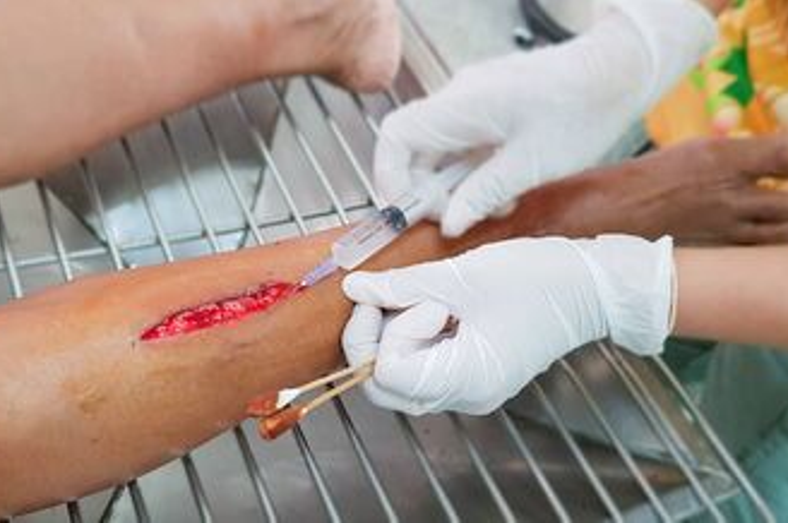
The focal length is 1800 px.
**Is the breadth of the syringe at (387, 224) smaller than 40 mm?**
yep

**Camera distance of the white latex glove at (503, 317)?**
900 mm

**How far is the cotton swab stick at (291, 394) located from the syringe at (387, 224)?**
167 mm

